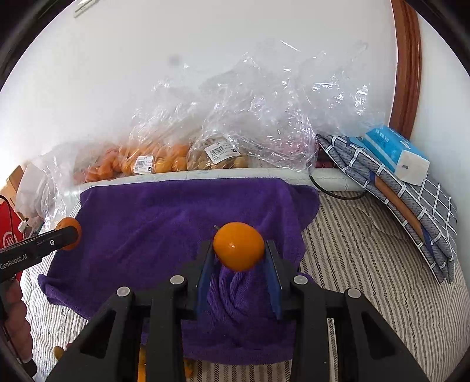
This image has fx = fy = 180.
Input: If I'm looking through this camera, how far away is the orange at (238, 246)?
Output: Approx. 10.3 cm.
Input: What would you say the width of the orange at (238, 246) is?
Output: Approx. 3.1 cm.
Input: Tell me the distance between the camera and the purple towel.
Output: Approx. 22.2 cm.
